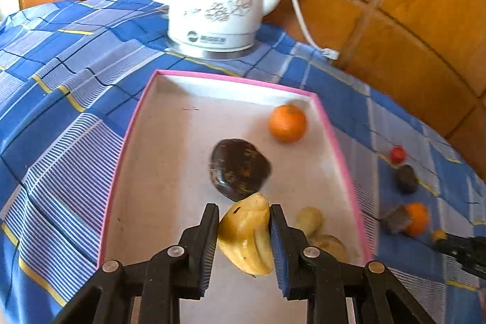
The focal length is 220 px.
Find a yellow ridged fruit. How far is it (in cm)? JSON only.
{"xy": [247, 235], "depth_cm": 9.9}
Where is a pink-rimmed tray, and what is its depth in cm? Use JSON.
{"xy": [144, 104], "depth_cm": 18.4}
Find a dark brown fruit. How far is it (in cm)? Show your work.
Pixel: (238, 168)
Edge pixels: (216, 188), (256, 148)
Size in pixels = sqrt((256 - 216)^2 + (188 - 148)^2) = 57 px
Actual size: about 4.4 cm
Depth = focal length * actual size / size in pixels = 220 * 4.4 / 57 = 17.0 cm
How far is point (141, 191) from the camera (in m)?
0.16
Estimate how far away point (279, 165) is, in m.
0.20
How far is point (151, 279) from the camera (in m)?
0.06
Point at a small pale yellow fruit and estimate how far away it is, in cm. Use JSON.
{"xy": [309, 219], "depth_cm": 15.5}
